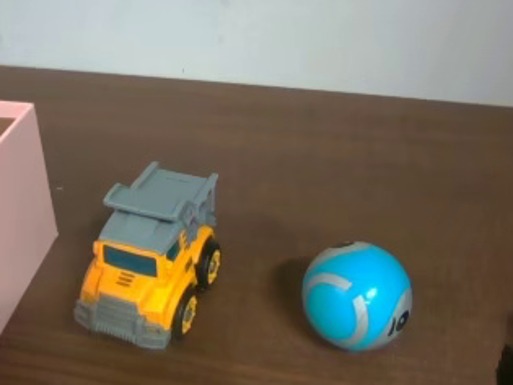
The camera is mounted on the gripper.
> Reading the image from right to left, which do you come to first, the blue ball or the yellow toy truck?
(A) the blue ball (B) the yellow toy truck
(A)
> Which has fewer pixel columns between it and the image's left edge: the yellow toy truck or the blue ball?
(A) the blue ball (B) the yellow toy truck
(B)
